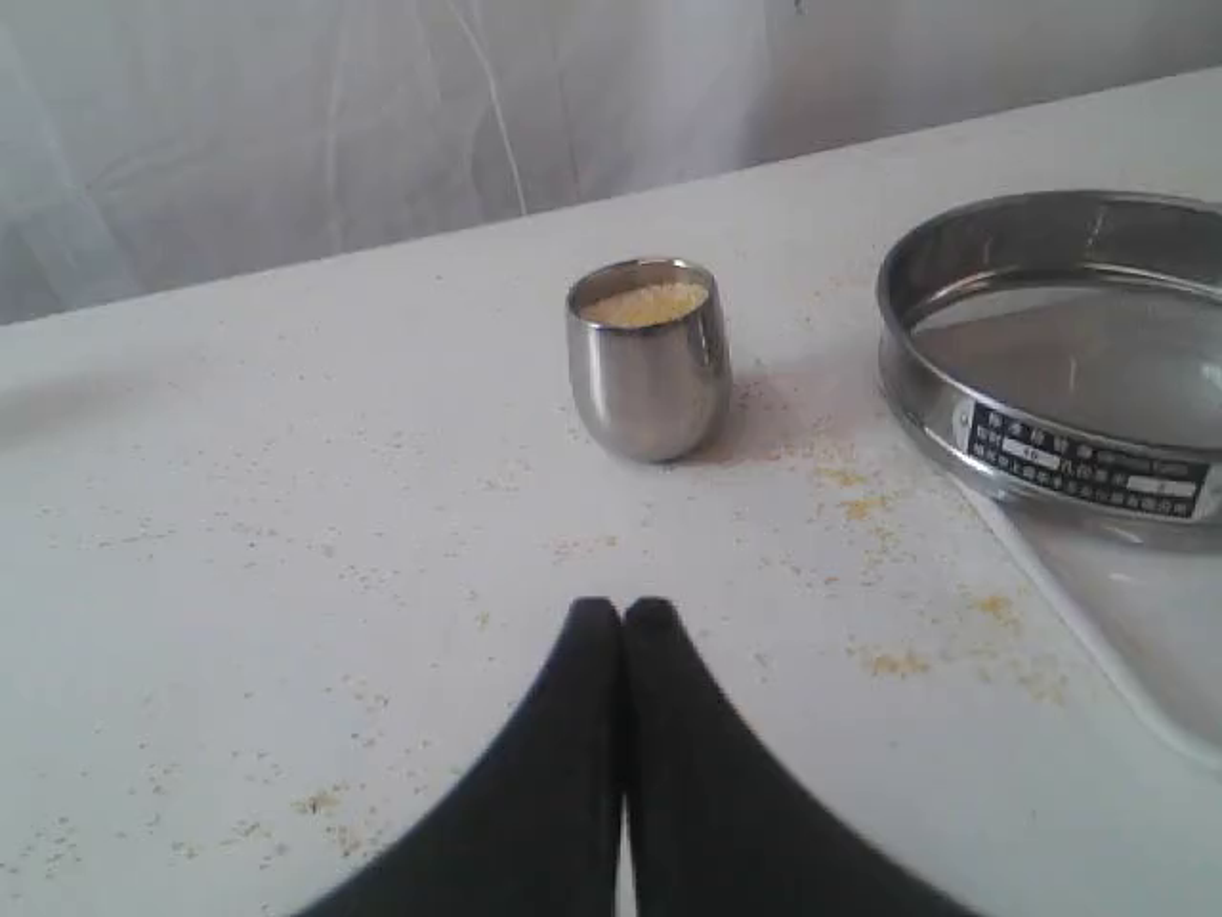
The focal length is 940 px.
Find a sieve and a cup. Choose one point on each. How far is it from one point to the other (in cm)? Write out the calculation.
Sieve: at (923, 371), depth ≈ 36.4 cm
Cup: at (650, 371), depth ≈ 38.6 cm
Gap in the image plane ≈ 10.4 cm
Depth gap = 38.6 - 36.4 = 2.2 cm
Total distance = √(gap in the image plane² + depth gap²) = √(10.4² + 2.2²) = 10.6 cm
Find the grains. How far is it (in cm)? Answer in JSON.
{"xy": [646, 302], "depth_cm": 41.8}
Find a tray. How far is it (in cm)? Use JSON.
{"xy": [1148, 640], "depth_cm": 31.2}
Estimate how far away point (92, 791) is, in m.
0.315
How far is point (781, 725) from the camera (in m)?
0.301
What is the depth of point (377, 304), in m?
0.609
